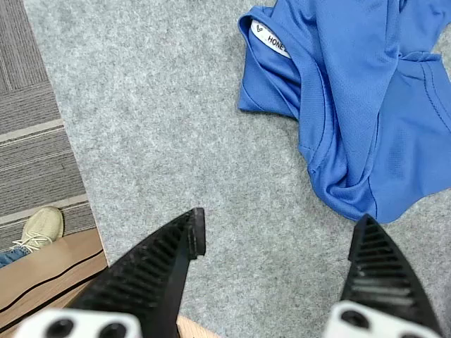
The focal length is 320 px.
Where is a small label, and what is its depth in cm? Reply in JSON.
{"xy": [261, 31], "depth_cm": 22.9}
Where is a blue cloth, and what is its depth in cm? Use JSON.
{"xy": [363, 86], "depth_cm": 22.1}
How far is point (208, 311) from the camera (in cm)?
26.1
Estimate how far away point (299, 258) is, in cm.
25.6
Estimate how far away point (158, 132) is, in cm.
26.0
